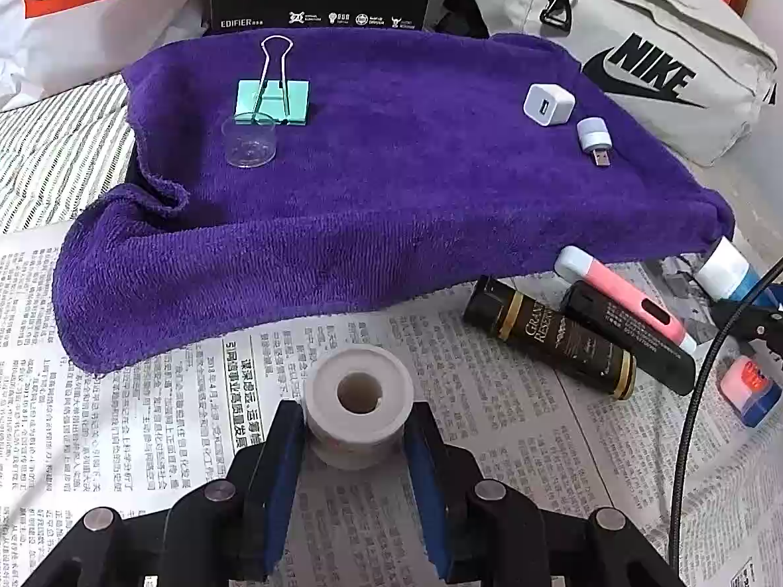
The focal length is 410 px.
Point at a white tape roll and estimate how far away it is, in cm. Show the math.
Position in the image: (361, 389)
Endpoints: (304, 407), (411, 407)
Size in the image = 411 − 304 = 107 px
Physical size ≈ 2.8 cm
Distance = focal length × physical size ÷ size in the image = 410 × 2.8 ÷ 107 = 10.7 cm
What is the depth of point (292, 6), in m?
0.30
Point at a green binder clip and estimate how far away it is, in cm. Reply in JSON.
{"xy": [258, 96], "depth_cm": 20.4}
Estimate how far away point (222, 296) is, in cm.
13.0
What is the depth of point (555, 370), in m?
0.15
